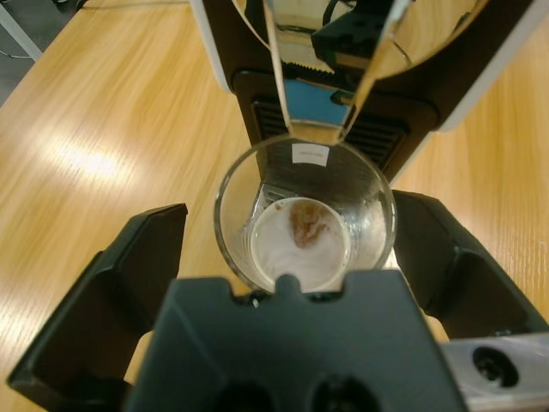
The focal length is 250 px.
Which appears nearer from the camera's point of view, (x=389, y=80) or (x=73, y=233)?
(x=389, y=80)

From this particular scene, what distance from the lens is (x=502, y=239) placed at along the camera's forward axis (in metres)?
0.201

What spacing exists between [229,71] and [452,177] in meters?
0.207

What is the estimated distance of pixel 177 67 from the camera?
27.7 cm

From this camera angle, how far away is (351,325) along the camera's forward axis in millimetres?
47

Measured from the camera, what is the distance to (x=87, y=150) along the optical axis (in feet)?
0.805

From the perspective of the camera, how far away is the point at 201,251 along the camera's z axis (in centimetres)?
20.8

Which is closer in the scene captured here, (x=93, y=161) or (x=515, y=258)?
(x=515, y=258)

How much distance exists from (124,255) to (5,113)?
0.345 m

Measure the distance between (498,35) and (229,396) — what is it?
4.26 inches

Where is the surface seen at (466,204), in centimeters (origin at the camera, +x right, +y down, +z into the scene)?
(15.6, -1.5, 21.2)

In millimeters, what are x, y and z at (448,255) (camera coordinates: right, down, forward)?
(50, 10, 75)

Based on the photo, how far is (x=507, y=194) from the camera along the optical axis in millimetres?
214

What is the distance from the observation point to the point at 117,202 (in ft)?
0.742

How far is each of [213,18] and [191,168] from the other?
160mm

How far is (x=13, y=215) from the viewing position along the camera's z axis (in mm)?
226

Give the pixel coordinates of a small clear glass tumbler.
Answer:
[304,219]

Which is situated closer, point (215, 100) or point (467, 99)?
point (467, 99)
